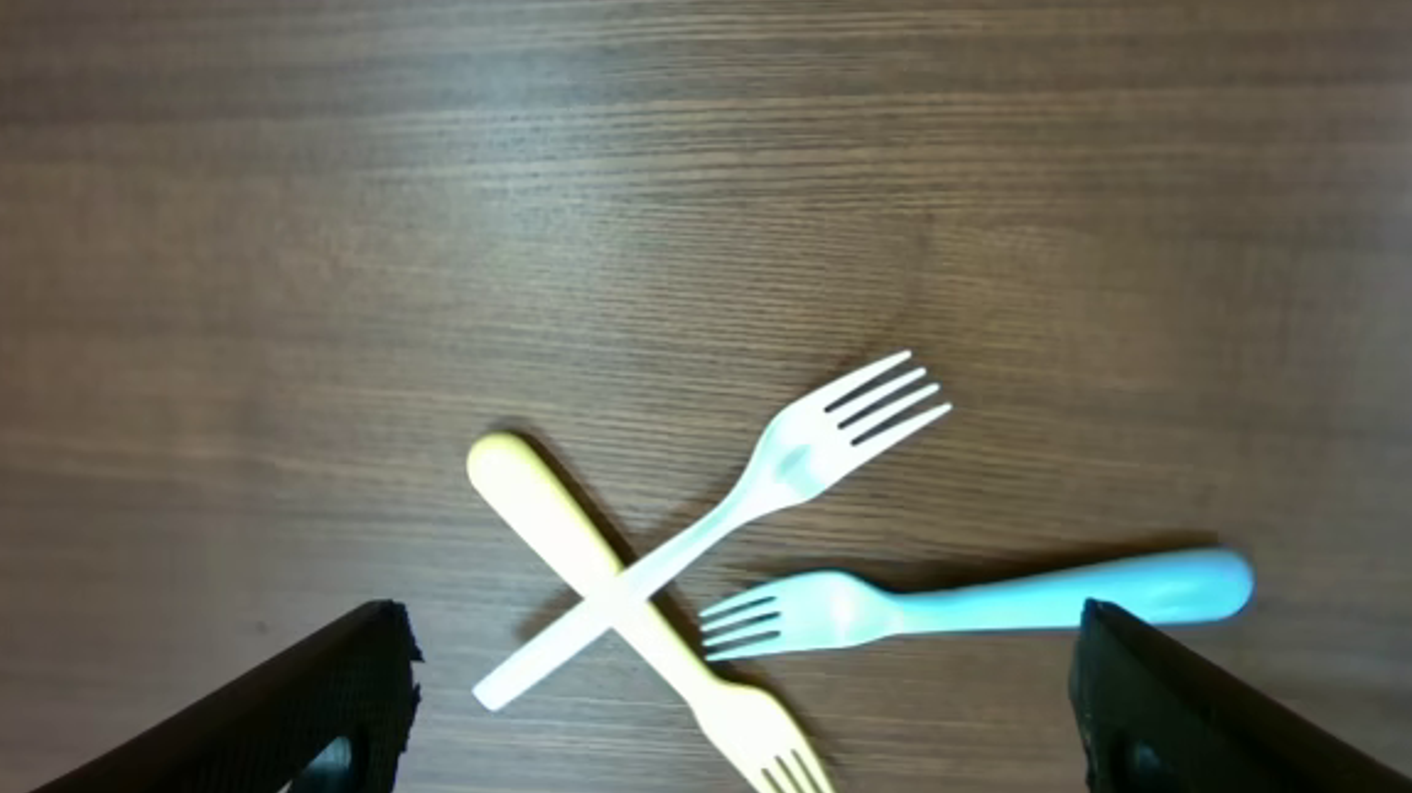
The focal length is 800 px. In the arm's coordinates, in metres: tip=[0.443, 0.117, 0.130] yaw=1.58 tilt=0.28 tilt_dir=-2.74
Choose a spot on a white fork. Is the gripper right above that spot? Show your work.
White fork: at (831, 430)
Going straight down, the gripper lands at: (800, 378)
Gap right in the image ~ 0.009 m
Gap up in the image ~ -0.014 m
Image right, in the arm's axes = (cos(yaw), sin(yaw)) = (cos(1.58), sin(1.58)) = (-0.009, 1.000)
Image up, in the arm's axes = (-sin(yaw), cos(yaw)) = (-1.000, -0.009)
Move = gap right * image right + gap up * image up = 0.009 * (-0.009, 1.000) + (-0.014) * (-1.000, -0.009) = (0.014, 0.009) m
New position = tip + move = (0.443, 0.117) + (0.014, 0.009) = (0.457, 0.126) m
Distance to move = sqrt(0.014**2 + 0.009**2) = 0.017 m
Lined up (within 0.02 m)? 0.017 < 0.02, so yes
